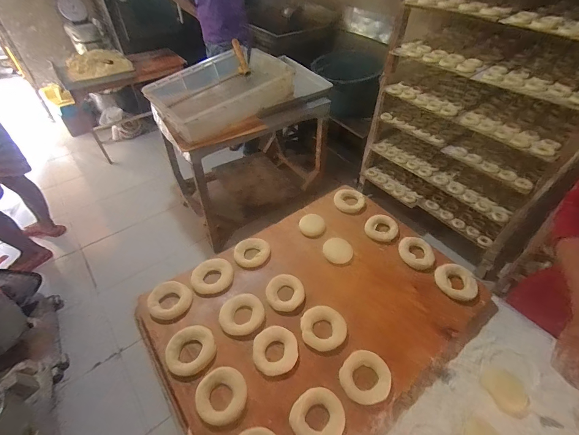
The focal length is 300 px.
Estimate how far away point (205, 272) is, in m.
0.633
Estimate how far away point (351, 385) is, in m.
0.501
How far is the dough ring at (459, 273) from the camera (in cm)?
62.8
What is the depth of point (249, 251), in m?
0.672
